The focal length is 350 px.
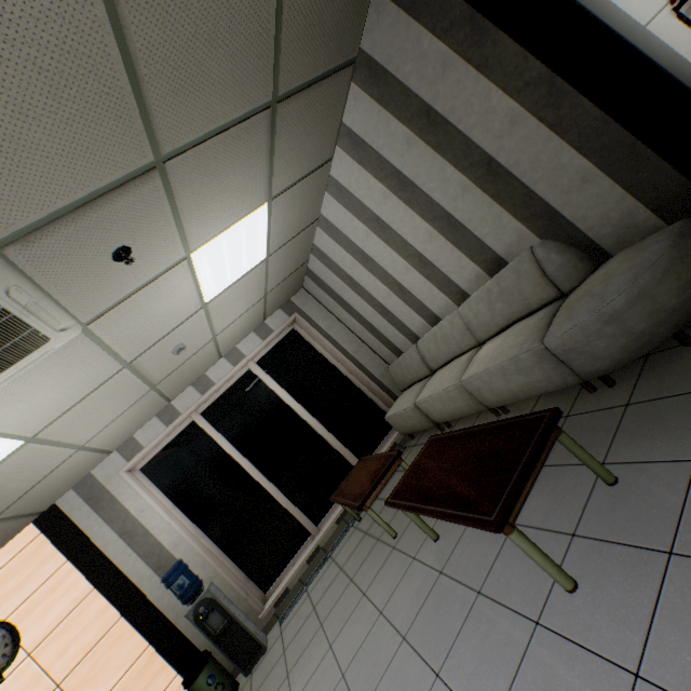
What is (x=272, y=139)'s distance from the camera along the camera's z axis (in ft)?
9.39

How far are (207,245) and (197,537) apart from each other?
4.17 m

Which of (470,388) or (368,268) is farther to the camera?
(368,268)

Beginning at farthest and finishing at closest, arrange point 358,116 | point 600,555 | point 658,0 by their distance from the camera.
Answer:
point 358,116, point 658,0, point 600,555

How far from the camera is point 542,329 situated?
2836mm

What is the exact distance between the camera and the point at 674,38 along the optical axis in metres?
2.15

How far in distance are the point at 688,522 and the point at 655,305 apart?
134 cm

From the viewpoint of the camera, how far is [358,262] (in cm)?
491

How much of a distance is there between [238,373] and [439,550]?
4.20 metres

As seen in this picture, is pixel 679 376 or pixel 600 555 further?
pixel 679 376

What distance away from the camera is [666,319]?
7.27 feet

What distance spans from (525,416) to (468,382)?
1492 mm

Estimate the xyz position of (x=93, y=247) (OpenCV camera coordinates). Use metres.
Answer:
(-1.62, -0.63, 2.22)

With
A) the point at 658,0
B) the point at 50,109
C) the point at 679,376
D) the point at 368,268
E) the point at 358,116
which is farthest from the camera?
the point at 368,268

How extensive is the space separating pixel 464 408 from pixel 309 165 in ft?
10.5

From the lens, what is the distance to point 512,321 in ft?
11.5

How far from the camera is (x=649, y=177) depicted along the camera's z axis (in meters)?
2.26

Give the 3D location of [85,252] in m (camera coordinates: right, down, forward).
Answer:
(-1.65, -0.59, 2.20)

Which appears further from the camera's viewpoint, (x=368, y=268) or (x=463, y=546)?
(x=368, y=268)

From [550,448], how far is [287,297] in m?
5.05

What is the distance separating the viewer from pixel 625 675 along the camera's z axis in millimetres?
1304

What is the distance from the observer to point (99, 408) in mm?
3762

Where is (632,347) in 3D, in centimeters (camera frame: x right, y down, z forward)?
(194, 1, 234)
